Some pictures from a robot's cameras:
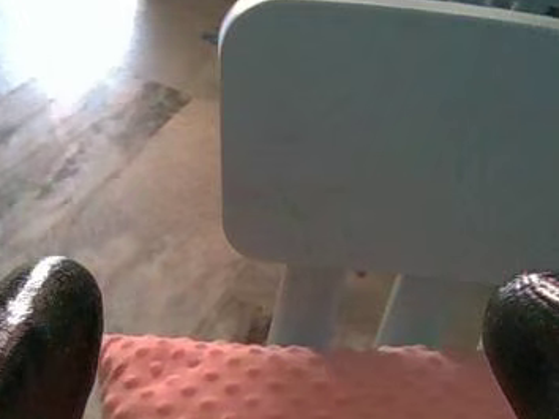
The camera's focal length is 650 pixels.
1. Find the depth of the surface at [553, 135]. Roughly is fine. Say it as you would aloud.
forty-four centimetres
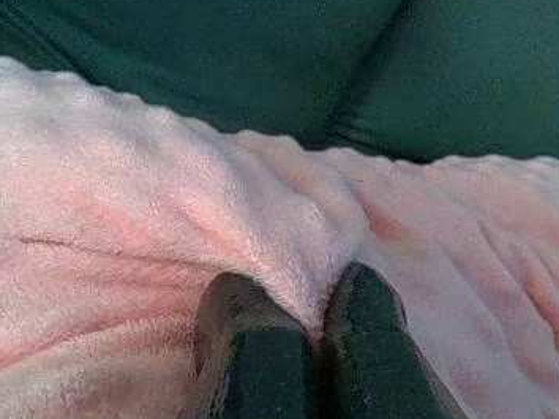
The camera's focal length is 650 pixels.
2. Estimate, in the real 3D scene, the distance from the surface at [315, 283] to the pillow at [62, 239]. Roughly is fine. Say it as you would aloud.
five centimetres
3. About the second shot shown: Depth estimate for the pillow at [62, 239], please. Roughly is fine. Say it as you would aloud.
eleven centimetres
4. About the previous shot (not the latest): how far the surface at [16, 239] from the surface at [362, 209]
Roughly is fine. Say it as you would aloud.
seventy-six centimetres
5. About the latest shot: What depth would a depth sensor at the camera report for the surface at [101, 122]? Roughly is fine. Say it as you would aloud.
twelve centimetres
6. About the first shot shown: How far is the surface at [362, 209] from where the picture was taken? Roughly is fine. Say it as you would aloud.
forty-six centimetres
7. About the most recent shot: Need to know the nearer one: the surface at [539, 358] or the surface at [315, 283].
the surface at [315, 283]
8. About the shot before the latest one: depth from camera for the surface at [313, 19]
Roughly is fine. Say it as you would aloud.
thirty-nine centimetres
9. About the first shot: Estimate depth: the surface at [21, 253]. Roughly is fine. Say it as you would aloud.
one hundred two centimetres
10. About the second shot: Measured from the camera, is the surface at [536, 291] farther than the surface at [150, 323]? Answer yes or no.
yes
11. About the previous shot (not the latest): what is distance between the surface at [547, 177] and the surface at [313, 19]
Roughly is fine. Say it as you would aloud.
twenty-one centimetres
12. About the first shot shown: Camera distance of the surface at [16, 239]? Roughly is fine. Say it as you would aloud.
one hundred four centimetres
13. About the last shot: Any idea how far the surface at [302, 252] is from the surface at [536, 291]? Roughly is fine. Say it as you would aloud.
ten centimetres
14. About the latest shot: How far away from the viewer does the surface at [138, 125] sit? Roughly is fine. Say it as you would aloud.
twelve centimetres
